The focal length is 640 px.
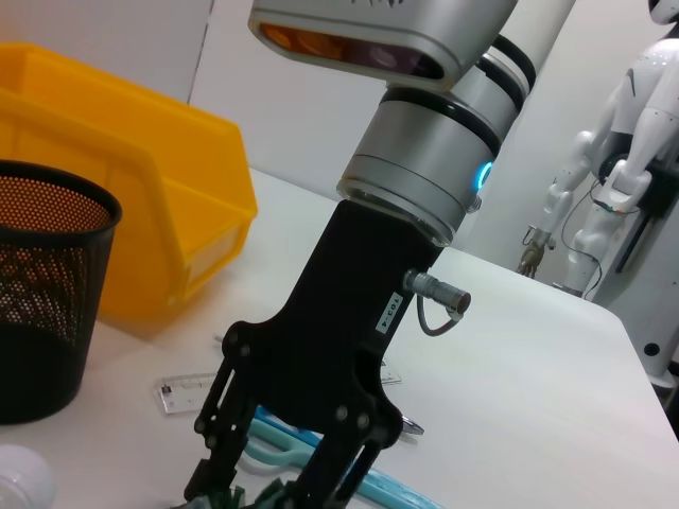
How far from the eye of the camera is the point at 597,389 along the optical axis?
56.9cm

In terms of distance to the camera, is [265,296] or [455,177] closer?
[455,177]

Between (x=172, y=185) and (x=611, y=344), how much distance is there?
18.77 inches

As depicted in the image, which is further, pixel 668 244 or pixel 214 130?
pixel 668 244

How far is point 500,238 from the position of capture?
239.8 cm

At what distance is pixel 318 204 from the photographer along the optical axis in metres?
0.79

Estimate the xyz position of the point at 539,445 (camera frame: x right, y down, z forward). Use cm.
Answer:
(14.4, 13.1, 45.2)

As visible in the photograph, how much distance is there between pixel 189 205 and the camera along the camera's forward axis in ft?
1.67

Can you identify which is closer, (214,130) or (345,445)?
(345,445)

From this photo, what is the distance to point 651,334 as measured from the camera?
199.7 centimetres

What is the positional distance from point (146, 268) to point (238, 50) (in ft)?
1.58

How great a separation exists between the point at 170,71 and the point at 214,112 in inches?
3.54

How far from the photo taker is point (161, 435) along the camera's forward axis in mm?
339

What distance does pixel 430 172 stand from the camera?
243mm

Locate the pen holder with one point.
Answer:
[42, 297]

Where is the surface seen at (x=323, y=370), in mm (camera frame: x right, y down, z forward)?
(-3, 44, 251)

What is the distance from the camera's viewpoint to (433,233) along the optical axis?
0.25 m

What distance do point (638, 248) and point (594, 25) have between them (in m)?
0.76
